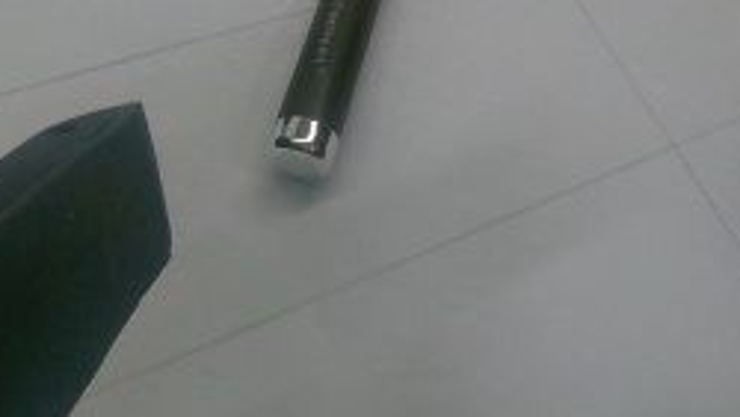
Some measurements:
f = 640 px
Q1. Order point [620, 406] and point [424, 119] by distance to the camera: which is closest?
A1. point [620, 406]

Q2. Estimate the camera's range to the comb at [350, 1]. In centimetres, please. Just the number.
A2. 19.8

Q3. What depth does the camera see point [629, 368] at? In centimetres, please. Just the number.
A3. 18.0

Q4. What's the camera's distance to point [409, 229]? In centimetres, please. Just the number.
A4. 19.2

Q5. Depth of point [309, 72] from the viewer? In centimetres, please. Just the number.
A5. 18.6

